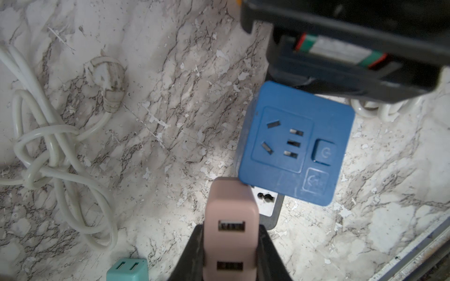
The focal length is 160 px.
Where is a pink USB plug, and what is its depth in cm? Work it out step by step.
Pixel: (232, 214)
Endpoints: (203, 228), (258, 230)
Size in the image = sqrt((258 - 203)^2 + (230 - 228)^2) = 55 px
Actual size ≈ 2.5 cm
Depth = focal length * actual size / size in the image = 160 * 2.5 / 55 = 7.3 cm
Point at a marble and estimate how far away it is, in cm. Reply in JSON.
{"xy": [158, 154], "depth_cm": 19.9}
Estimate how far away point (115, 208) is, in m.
0.21
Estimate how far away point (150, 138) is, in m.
0.20
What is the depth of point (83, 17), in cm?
19.8
